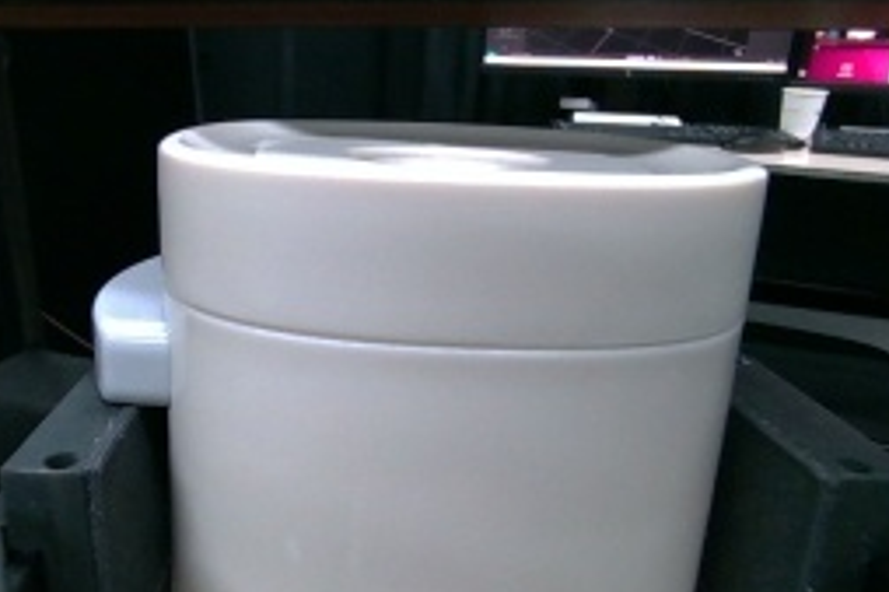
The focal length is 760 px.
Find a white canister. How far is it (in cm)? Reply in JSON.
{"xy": [453, 432], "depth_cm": 6.1}
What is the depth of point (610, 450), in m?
0.06
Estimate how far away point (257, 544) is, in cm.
7.0
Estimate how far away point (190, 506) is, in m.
0.08
